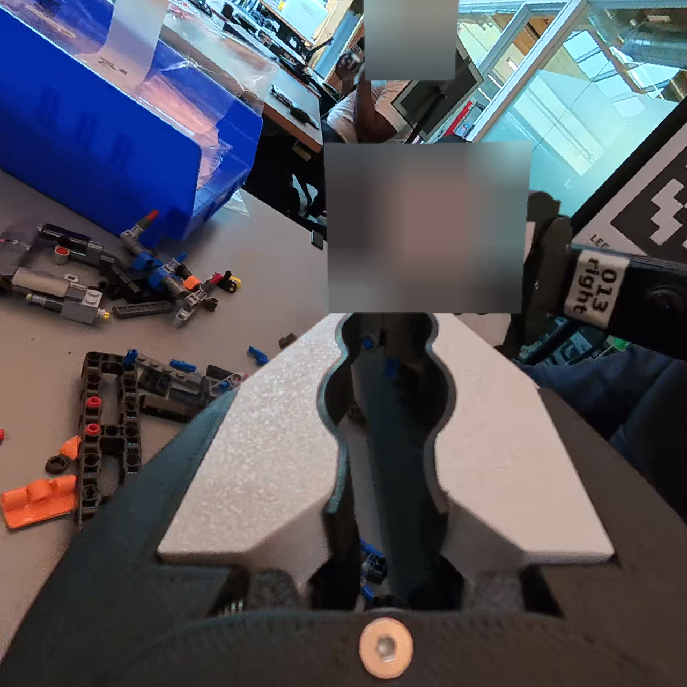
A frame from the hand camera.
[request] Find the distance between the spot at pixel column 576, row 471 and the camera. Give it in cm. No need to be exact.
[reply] about 7 cm
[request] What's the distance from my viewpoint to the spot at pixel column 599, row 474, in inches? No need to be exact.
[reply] about 3 in
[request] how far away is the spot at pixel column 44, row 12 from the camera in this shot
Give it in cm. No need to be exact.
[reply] about 43 cm
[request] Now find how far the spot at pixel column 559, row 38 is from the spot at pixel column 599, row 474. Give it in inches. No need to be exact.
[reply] about 183 in
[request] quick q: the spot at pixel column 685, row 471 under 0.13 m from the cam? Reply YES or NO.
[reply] NO
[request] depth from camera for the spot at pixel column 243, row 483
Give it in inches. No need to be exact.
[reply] about 3 in
